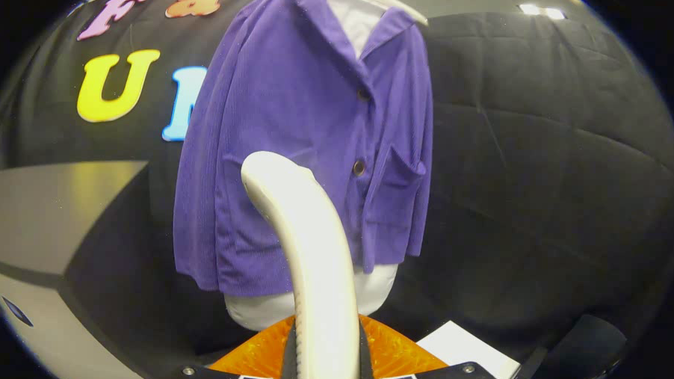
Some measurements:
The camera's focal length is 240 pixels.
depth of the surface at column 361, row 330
10.5 centimetres
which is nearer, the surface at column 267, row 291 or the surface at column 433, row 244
The surface at column 267, row 291
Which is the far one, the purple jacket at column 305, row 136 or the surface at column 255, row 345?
The purple jacket at column 305, row 136
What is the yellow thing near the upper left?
A letter U
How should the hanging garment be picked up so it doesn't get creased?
Lift it gently by the shoulders
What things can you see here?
Purple jacket, foam-like letters, black backdrop, curved white object, orange gripper parts
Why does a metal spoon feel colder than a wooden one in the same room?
Metal conducts heat away from your hand faster than wood does.
